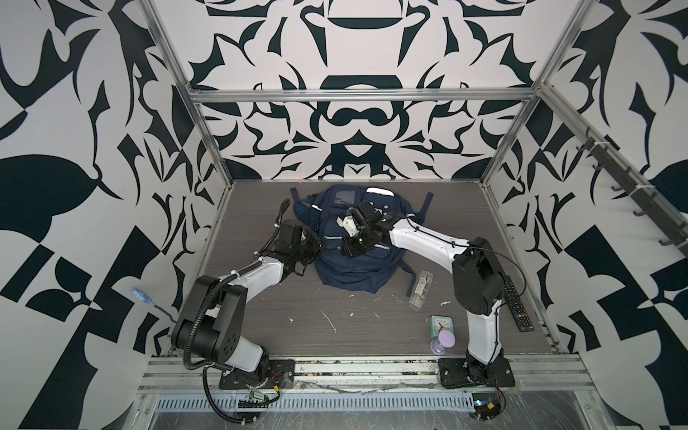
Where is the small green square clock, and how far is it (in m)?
(438, 323), 0.827 m
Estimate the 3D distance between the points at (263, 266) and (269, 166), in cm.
72.6
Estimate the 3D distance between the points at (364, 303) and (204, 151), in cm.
85.9
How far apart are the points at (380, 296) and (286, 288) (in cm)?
31.4
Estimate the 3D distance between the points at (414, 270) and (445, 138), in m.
0.568
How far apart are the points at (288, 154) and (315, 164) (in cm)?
12.6
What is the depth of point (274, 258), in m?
0.661
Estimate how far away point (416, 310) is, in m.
0.873
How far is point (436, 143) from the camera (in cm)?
115.5
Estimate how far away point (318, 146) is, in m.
1.158
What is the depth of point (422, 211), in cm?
114.1
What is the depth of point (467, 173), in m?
1.272
